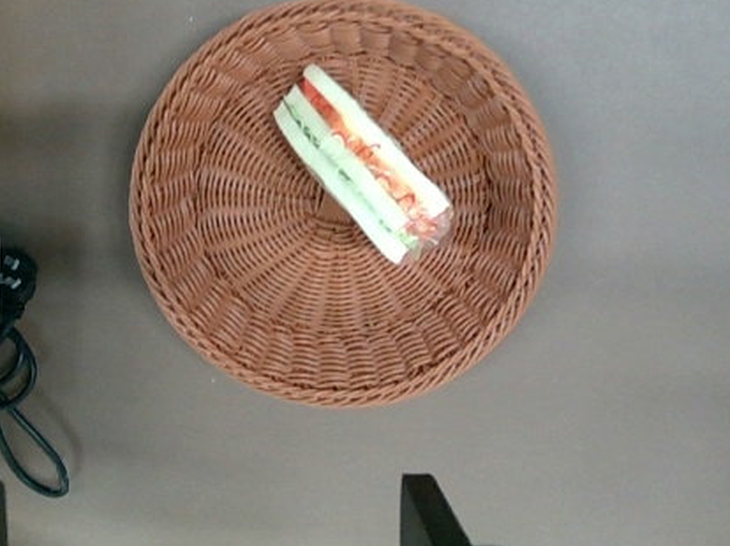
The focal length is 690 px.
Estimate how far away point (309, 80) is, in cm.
46.3
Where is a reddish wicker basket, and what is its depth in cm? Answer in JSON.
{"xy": [263, 273], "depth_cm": 53.1}
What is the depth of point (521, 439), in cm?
57.2
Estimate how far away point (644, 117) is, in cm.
49.6
